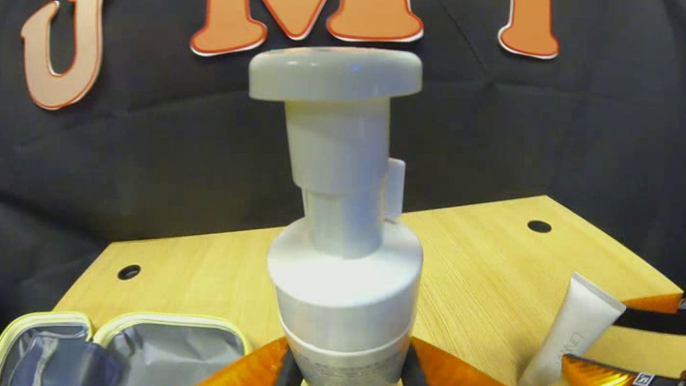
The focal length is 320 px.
Q: Next: the tube at (572,333) or the table at (490,256), which is closer to the camera?
A: the tube
Q: depth of pixel (213,355)
A: ~318 millimetres
Q: Checking: how far is pixel (168,369) from my camera right now?
A: ~301 millimetres
Q: which one closer to camera, pixel (137,111) or the white pump bottle at (342,245)?
A: the white pump bottle at (342,245)
Q: Between pixel (365,257) and the white pump bottle at (342,245), what's the distance?
A: ~8 millimetres
